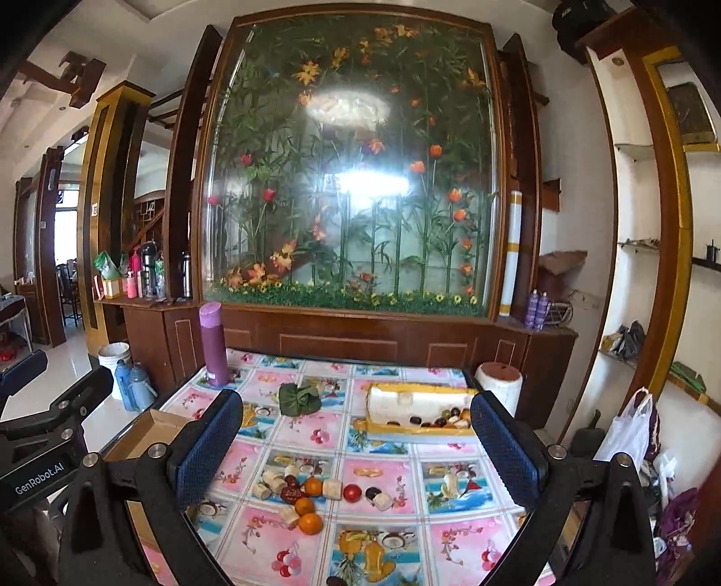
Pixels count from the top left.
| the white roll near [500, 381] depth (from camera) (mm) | 1194 |
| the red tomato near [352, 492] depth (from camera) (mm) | 371 |
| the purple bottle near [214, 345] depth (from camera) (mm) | 645 |
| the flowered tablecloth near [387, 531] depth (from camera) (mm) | 315 |
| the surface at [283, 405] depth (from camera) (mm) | 594 |
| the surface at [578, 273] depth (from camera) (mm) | 1339 |
